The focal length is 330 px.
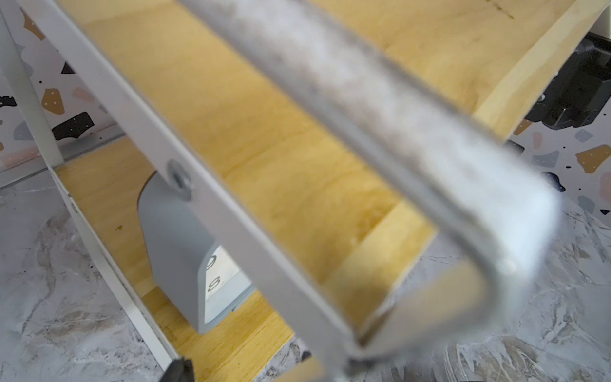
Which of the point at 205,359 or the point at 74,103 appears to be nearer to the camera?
the point at 205,359

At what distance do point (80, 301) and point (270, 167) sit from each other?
35.4cm

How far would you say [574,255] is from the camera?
60.0 centimetres

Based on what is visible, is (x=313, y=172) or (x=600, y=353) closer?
(x=313, y=172)

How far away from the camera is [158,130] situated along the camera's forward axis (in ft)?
0.203

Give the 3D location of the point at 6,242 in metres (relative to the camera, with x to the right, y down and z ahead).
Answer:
(-0.331, 0.054, 0.312)

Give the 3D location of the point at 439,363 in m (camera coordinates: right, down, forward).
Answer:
(0.152, 0.189, 0.417)

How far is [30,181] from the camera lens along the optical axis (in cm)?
35.7

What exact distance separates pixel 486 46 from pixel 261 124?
3.96 inches

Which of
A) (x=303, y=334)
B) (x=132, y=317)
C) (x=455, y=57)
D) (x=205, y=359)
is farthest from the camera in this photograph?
(x=132, y=317)

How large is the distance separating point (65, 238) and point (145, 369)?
169 mm

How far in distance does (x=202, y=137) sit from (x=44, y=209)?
407mm

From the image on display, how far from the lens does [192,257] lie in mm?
131

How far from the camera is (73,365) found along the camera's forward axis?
0.917 ft

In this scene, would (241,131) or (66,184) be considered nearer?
(241,131)

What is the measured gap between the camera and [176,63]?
0.073 m

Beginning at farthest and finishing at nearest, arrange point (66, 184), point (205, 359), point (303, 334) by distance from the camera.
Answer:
point (66, 184), point (205, 359), point (303, 334)

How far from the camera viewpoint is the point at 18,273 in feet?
0.991

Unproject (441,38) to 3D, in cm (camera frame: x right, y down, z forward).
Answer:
(4.6, -5.0, 12.3)

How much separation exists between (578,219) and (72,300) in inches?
31.08

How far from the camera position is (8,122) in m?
0.337

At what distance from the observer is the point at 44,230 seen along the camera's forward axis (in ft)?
1.093

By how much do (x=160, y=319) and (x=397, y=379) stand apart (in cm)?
30.0
